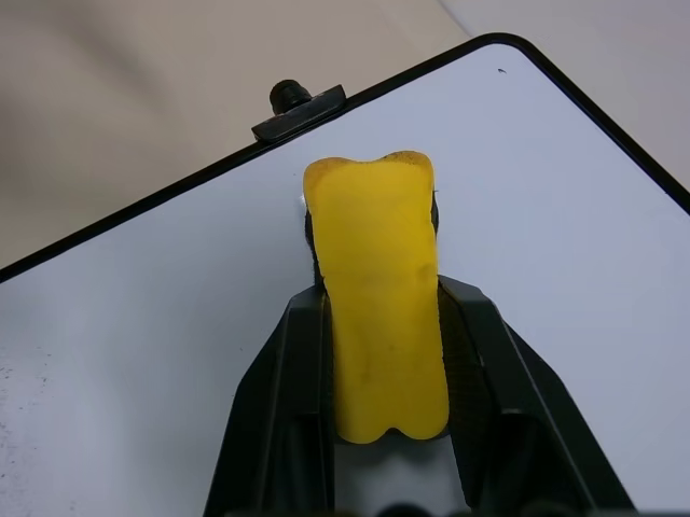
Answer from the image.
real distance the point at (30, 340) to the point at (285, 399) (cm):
9.7
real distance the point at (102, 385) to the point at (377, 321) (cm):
7.9
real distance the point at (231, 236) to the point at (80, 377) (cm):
5.6
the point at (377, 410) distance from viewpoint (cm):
8.4
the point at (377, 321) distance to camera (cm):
8.8
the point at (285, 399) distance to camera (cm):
6.4
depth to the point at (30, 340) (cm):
12.0
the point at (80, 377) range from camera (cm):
11.5
